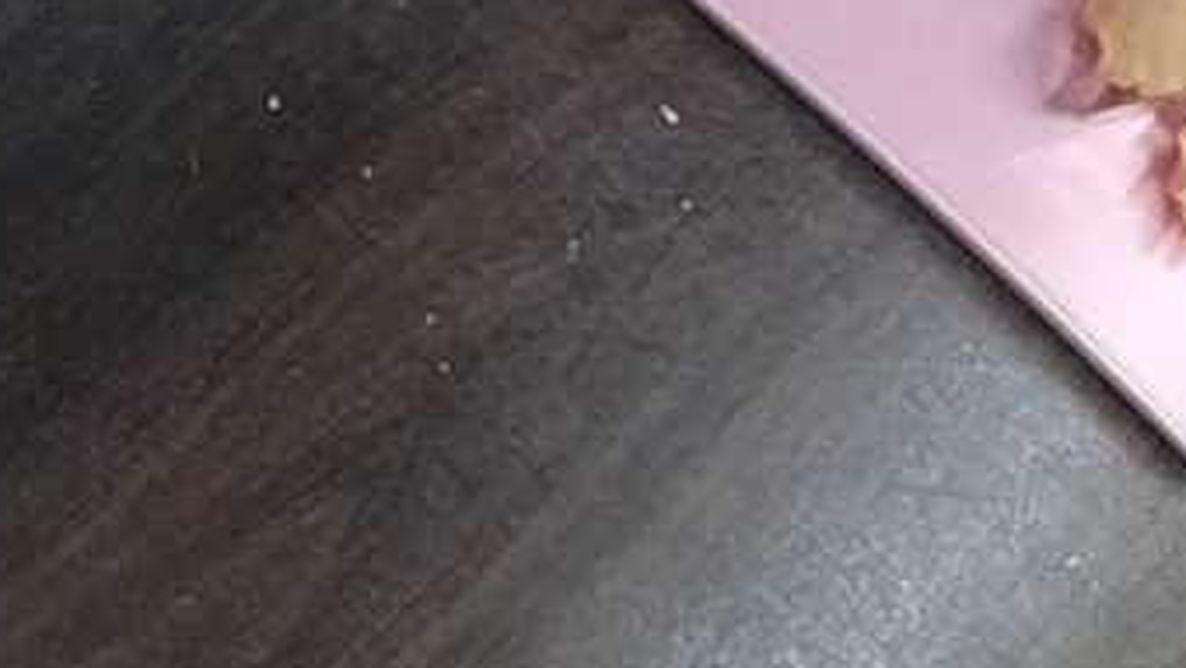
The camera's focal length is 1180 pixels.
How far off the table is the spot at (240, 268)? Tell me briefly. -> It's 0.00 m up.
